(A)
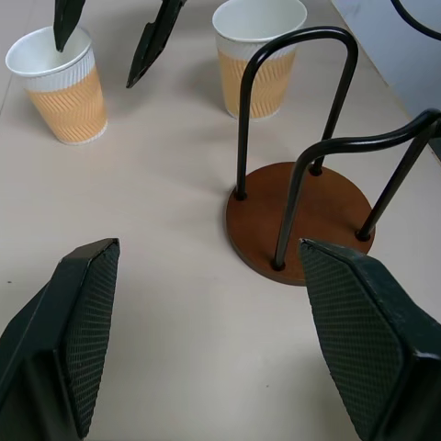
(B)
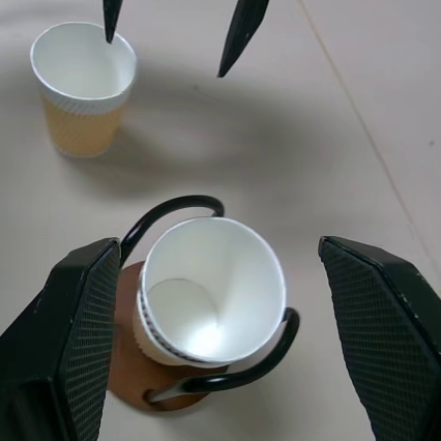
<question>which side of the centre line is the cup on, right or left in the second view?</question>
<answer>Left</answer>
